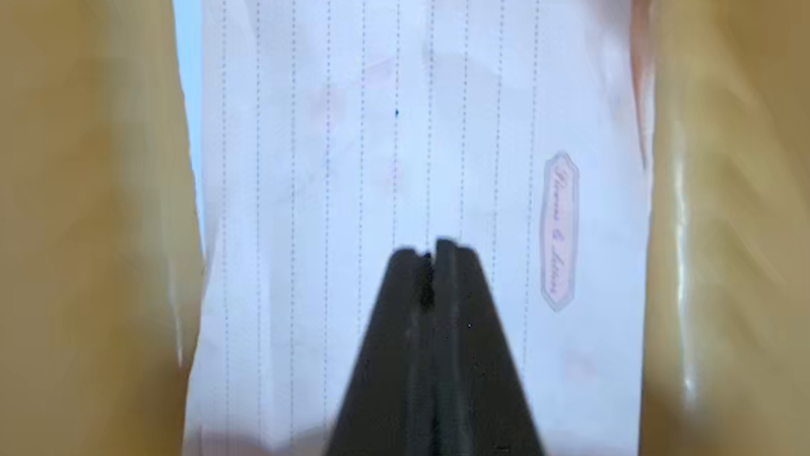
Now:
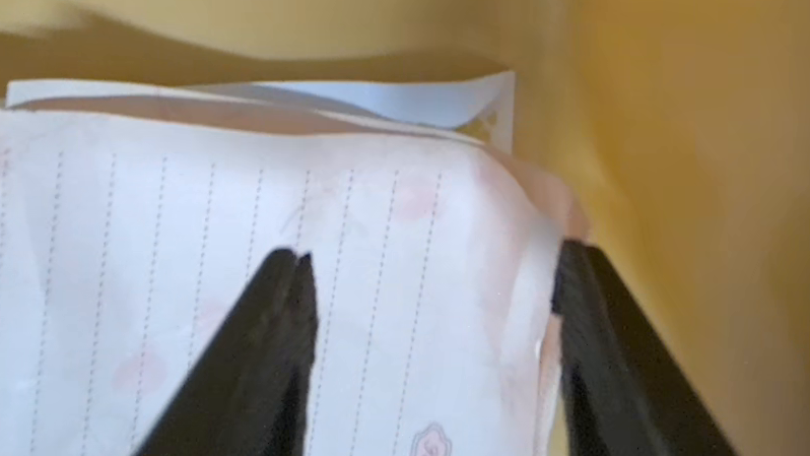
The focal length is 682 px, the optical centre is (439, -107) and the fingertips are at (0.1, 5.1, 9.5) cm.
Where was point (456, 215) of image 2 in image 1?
out of view
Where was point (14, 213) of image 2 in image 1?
out of view
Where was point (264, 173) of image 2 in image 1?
out of view
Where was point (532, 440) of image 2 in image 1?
[639, 144]
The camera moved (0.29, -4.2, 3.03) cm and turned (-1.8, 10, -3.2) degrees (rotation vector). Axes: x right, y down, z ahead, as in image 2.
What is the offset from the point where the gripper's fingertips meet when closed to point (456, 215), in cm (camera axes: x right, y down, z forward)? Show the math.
Same point in image 1: out of view, so can't triangulate
Depth ≈ 12.3 cm
Right of the camera ≈ 0.3 cm
Down from the camera ≈ 5.4 cm
Offset = (right, down, depth) − fingertips = (0.3, 5.4, 12.3) − (0.1, 5.1, 9.5) = (0.2, 0.3, 2.8) cm
Between the fingers? no
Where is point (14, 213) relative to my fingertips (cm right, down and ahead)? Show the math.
Same point in image 1: out of view, so can't triangulate
Depth ≈ 11.7 cm
Right of the camera ≈ -7.3 cm
Down from the camera ≈ 5.1 cm
Offset = (right, down, depth) − fingertips = (-7.3, 5.1, 11.7) − (0.1, 5.1, 9.5) = (-7.4, 0.0, 2.2) cm
Between the fingers? no
